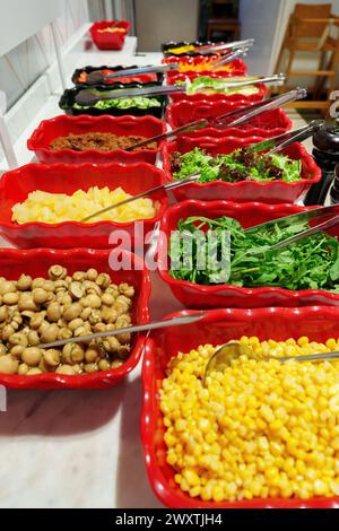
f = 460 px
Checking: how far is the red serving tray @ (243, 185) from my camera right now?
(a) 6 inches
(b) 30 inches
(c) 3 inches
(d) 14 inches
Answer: (b)
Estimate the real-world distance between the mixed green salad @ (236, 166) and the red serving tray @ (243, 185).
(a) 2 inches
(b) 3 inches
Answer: (b)
